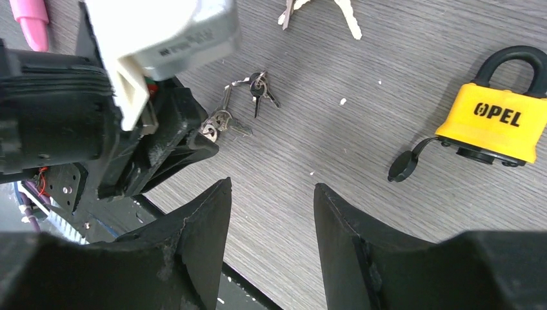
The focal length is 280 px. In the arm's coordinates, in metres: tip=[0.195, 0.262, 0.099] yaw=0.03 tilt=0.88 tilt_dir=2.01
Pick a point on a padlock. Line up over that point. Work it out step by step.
Padlock: pixel (495, 124)
Going straight down, the gripper lands at: (317, 167)
Gap right in the image ~ 0.109 m
Gap up in the image ~ 0.035 m
Image right, in the arm's axes = (cos(yaw), sin(yaw)) = (cos(0.03), sin(0.03)) = (1.000, 0.030)
Image up, in the arm's axes = (-sin(yaw), cos(yaw)) = (-0.030, 1.000)
Move = gap right * image right + gap up * image up = 0.109 * (1.000, 0.030) + 0.035 * (-0.030, 1.000) = (0.108, 0.038) m
Target = tip + move = (0.195, 0.262) + (0.108, 0.038) = (0.303, 0.300) m
Length of the move = sqrt(0.108**2 + 0.038**2) = 0.114 m
Lined up before the move (within 0.02 m)? 0.114 >= 0.02, so no
